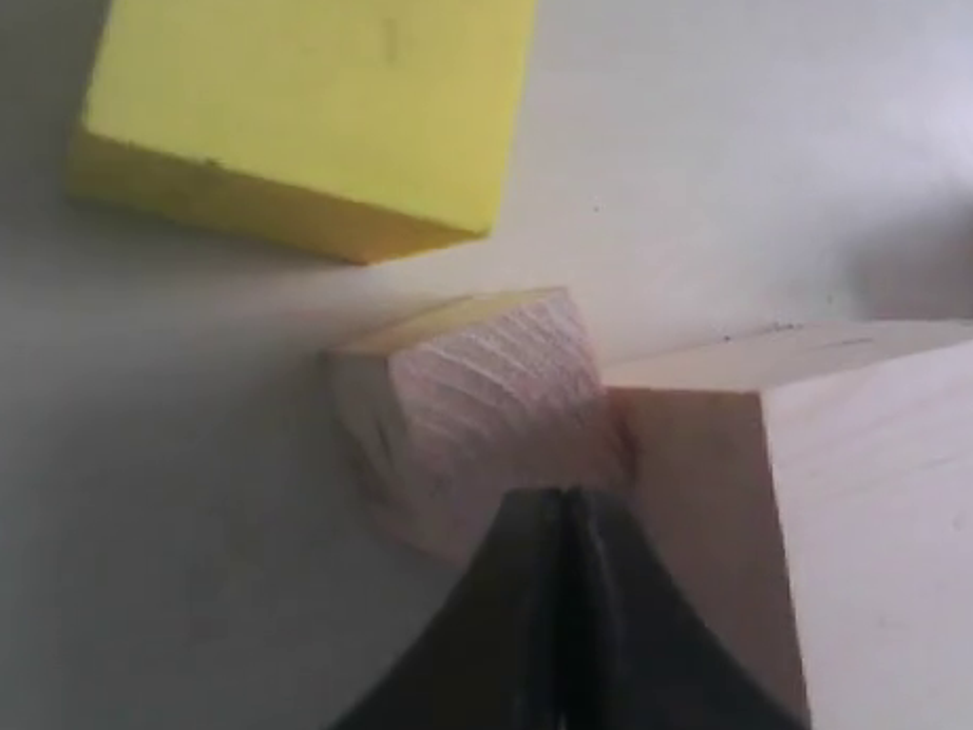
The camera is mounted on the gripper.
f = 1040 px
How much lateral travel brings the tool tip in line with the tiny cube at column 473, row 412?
Maybe 17 millimeters left.

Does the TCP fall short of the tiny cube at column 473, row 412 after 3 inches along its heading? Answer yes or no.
no

